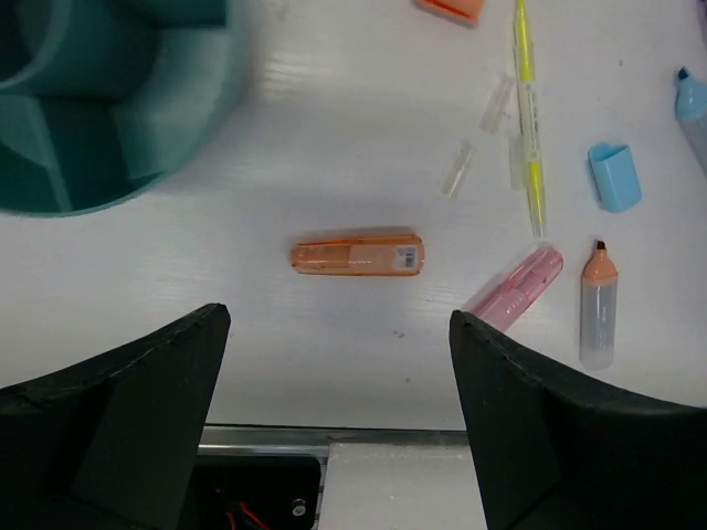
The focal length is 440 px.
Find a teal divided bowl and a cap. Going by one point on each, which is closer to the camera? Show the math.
Teal divided bowl: at (116, 87), depth ≈ 18.9 cm
Cap: at (612, 162), depth ≈ 27.0 cm
Depths: 18.9 < 27.0
Closer to the camera: teal divided bowl
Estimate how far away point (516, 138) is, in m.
0.27
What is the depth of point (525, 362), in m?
0.10
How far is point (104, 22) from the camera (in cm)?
14.6
